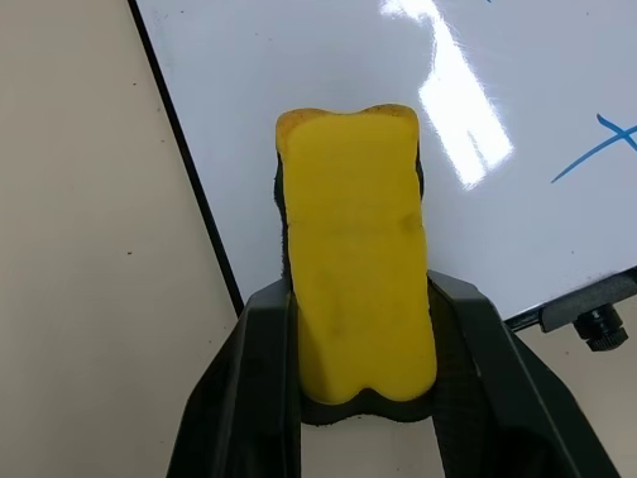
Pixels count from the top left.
Input: Compared with the spot at 132,257, is the spot at 402,116 farther from the camera?
Options: Yes | No
Output: No
Input: Compared with the spot at 373,194, is the spot at 484,357 farther from the camera?
Options: Yes | No
Output: No
Input: How far off is the spot at 402,116 from the spot at 393,297?
Options: 0.025 metres | 0.040 metres
Output: 0.040 metres
Input: What's the camera's distance to the spot at 236,334?
Options: 0.036 metres | 0.078 metres
Output: 0.078 metres
Input: Taking depth into account, what's the distance between the spot at 132,257 and the spot at 455,292?
Options: 0.340 metres | 0.081 metres | 0.697 metres | 0.166 metres
Output: 0.166 metres
